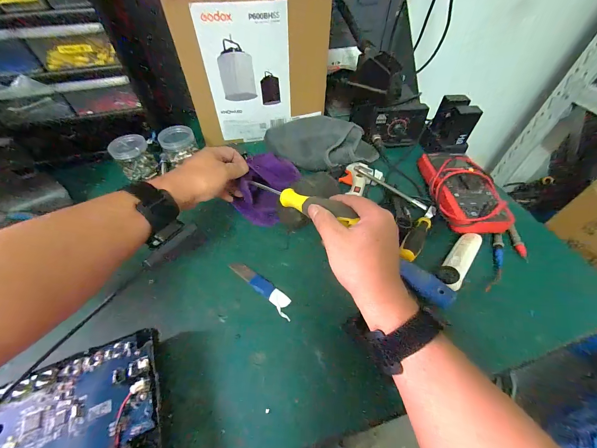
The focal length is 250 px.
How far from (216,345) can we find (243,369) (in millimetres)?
45

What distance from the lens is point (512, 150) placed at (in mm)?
1121

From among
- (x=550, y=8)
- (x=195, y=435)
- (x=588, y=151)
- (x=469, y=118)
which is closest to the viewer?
(x=195, y=435)

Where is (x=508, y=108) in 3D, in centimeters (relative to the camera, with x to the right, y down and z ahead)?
(82.5, -45.3, 100.2)

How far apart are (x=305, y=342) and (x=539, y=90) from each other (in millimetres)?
1345

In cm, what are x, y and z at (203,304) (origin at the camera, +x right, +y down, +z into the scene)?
(-12.8, 10.8, 34.3)

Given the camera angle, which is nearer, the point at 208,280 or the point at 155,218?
the point at 155,218

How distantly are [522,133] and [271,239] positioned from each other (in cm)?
125.7

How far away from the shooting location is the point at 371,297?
216mm

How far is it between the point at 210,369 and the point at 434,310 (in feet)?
0.902

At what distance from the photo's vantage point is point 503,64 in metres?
0.908

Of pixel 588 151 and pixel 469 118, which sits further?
pixel 588 151

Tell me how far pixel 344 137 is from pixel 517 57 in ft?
2.922

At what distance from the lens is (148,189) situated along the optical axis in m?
0.263

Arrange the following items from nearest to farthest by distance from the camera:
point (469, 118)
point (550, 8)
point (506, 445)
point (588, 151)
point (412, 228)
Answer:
1. point (506, 445)
2. point (412, 228)
3. point (469, 118)
4. point (550, 8)
5. point (588, 151)

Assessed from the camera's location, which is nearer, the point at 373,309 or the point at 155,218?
the point at 373,309

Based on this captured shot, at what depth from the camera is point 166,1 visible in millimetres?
373

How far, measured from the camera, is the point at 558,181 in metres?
1.306

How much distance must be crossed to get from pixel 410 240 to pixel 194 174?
315mm

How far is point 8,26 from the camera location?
14.29 inches

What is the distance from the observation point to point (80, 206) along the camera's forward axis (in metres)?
0.223

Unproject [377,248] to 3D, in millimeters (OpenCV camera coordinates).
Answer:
(67, 21, 218)

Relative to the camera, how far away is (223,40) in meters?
0.417
